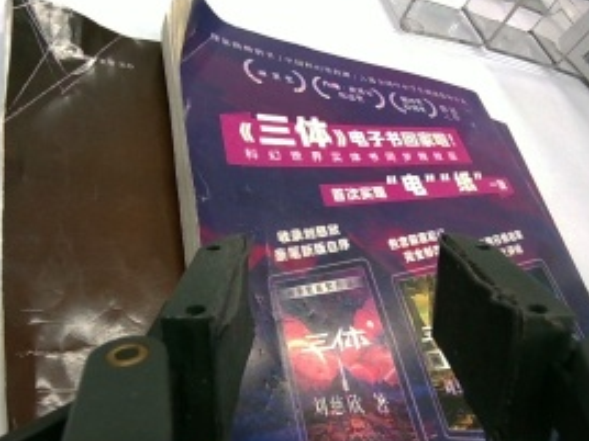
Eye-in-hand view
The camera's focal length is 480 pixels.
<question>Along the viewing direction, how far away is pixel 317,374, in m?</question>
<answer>0.140</answer>
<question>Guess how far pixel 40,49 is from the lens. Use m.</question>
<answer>0.178</answer>
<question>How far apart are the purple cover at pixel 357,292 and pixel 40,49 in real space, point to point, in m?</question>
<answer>0.145</answer>
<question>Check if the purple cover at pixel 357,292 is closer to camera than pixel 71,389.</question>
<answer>No</answer>
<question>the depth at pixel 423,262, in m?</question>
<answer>0.182</answer>
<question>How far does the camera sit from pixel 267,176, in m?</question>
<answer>0.174</answer>
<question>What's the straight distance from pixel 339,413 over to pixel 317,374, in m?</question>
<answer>0.013</answer>
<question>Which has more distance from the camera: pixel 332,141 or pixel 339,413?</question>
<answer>pixel 332,141</answer>
